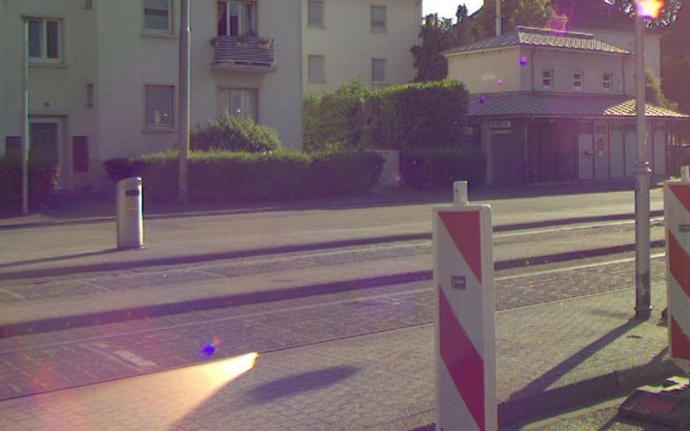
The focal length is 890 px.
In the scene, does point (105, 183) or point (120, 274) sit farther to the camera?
point (105, 183)

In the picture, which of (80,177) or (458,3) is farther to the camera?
(458,3)

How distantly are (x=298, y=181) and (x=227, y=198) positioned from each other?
7.34 feet

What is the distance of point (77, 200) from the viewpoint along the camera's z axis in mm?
24680

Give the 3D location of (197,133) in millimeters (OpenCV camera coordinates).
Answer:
(-4303, -2361, 26685)

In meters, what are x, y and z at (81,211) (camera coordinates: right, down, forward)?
(-6.27, -0.14, 22.21)

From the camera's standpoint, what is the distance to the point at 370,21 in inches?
1951

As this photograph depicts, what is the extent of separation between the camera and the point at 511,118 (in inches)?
1286

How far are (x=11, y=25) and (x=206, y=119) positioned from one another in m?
6.33

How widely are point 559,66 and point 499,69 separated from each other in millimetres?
2584

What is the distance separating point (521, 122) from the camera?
34667 mm

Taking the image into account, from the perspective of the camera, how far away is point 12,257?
42.1 ft

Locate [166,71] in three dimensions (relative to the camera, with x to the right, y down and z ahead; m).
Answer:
(-5.56, -4.37, 28.38)

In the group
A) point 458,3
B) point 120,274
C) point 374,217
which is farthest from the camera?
point 458,3

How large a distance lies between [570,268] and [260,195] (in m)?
15.8

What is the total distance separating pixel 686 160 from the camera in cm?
3917

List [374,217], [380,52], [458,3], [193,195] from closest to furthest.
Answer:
1. [374,217]
2. [193,195]
3. [458,3]
4. [380,52]

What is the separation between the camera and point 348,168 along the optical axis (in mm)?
27070

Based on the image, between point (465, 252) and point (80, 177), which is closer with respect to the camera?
point (465, 252)

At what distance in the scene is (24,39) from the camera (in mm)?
21804

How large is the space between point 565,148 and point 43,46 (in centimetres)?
1918

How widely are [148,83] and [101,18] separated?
2370 millimetres

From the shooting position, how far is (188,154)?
2434 centimetres
